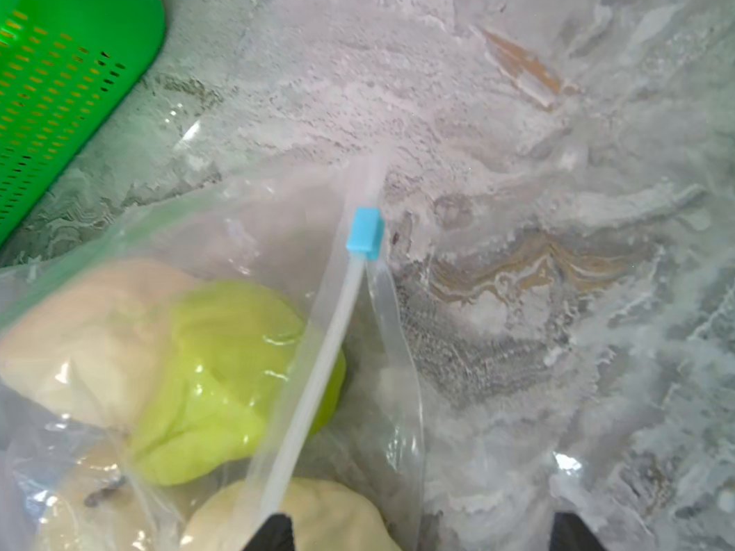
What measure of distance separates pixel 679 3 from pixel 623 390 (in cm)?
13.1

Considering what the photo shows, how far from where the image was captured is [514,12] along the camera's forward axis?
0.20 metres

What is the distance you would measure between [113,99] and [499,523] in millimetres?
369

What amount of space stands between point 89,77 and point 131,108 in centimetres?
3.3

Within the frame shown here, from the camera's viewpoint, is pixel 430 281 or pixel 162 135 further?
pixel 162 135

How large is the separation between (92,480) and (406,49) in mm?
221

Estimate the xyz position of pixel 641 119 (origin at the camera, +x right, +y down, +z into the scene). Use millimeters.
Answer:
(99, -53, 159)

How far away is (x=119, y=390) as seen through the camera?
0.19 m

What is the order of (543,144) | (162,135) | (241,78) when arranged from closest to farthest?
(543,144), (241,78), (162,135)

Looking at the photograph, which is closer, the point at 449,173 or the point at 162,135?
the point at 449,173

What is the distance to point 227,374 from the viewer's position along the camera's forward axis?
0.18 m

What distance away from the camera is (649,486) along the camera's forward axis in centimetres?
13.9

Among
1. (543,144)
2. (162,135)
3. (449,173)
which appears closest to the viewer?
(543,144)

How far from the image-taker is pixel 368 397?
0.675 ft

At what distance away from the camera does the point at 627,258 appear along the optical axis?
0.15m

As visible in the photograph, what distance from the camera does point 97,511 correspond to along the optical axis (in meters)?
0.19

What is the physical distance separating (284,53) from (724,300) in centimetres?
25.0

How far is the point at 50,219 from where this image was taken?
16.18 inches

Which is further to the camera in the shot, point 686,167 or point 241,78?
point 241,78

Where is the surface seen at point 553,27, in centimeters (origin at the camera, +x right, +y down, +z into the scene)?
(7.7, -9.5, 18.5)

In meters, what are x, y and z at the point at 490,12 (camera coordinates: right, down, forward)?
(0.056, -0.109, 0.204)

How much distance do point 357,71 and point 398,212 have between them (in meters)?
0.08

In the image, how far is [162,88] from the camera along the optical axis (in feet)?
1.15
